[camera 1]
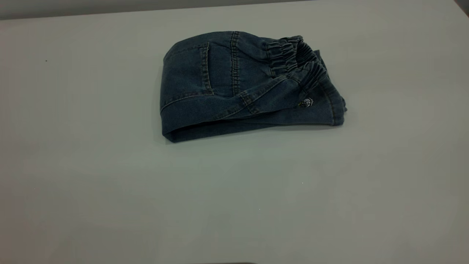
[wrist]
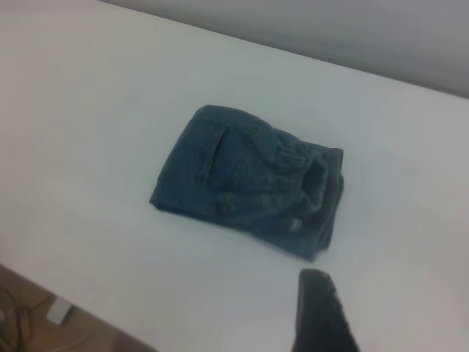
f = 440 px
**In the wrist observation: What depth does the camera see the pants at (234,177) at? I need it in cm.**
66.6 centimetres.

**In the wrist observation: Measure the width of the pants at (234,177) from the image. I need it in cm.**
16.3 centimetres.

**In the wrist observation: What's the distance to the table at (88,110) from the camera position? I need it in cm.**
82.5 centimetres.

